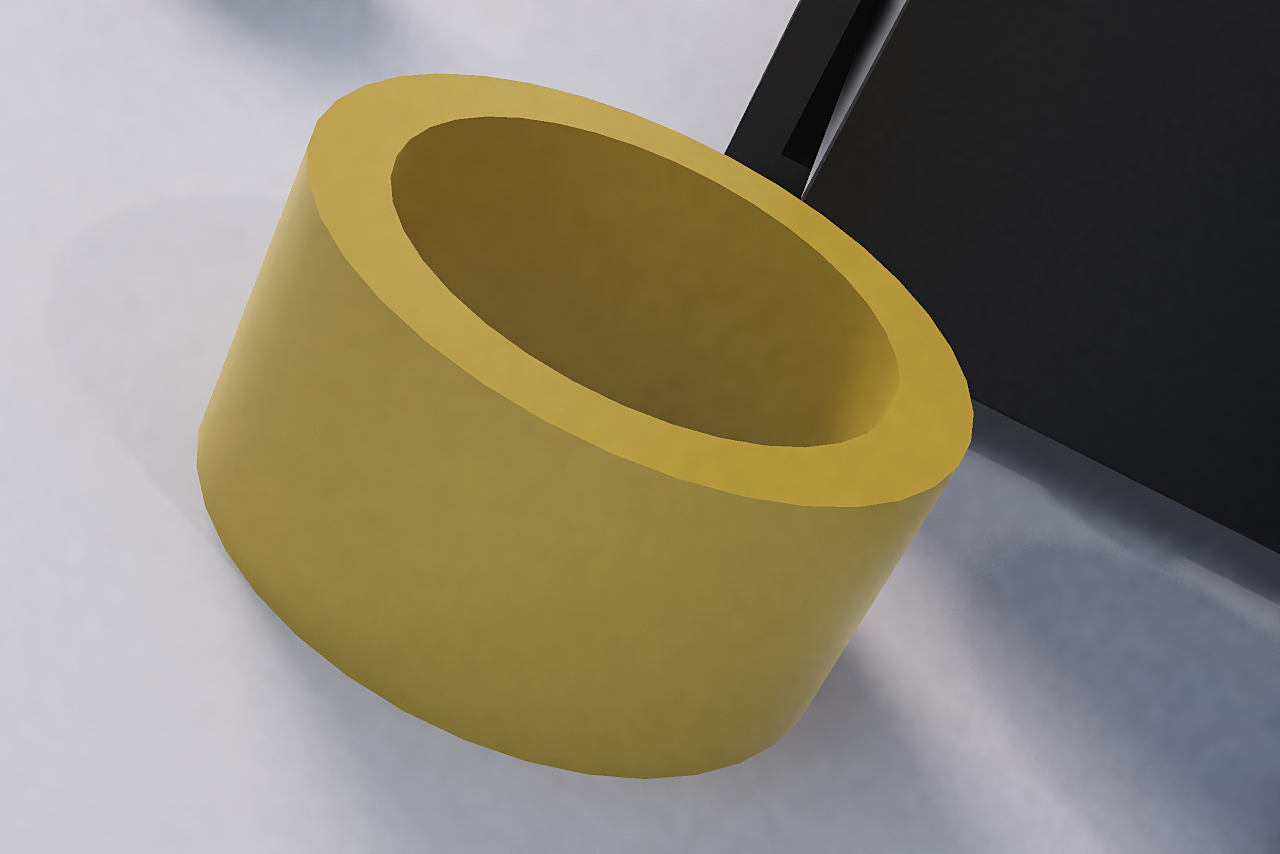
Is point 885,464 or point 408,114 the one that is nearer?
point 885,464

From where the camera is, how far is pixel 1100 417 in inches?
14.91

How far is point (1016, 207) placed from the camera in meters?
0.364

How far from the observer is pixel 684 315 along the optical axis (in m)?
0.331

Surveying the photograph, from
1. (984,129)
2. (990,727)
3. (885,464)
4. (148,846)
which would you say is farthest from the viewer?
(984,129)

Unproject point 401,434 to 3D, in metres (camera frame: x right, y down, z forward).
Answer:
(-0.029, 0.001, 0.253)

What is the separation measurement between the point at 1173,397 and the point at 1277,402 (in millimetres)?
18

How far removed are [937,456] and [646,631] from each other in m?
0.048

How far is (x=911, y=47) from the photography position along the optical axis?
35.5 cm

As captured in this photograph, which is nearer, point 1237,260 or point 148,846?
point 148,846

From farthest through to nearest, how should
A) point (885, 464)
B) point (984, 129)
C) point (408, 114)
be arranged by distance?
point (984, 129) > point (408, 114) > point (885, 464)

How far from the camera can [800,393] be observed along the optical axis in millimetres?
319

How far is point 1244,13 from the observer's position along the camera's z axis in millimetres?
341

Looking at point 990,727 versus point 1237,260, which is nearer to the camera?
point 990,727

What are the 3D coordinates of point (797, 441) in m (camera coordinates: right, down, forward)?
(0.024, 0.002, 0.319)

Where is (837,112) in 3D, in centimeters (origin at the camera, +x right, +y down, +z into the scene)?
(4.3, -6.8, 45.5)

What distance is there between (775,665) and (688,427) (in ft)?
0.230

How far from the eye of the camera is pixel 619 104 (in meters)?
0.456

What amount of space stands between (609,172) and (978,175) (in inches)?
3.00

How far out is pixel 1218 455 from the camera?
37.7 centimetres

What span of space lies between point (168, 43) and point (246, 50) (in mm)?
17

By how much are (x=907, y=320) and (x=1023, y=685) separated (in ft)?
0.218

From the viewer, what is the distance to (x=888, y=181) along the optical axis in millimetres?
366
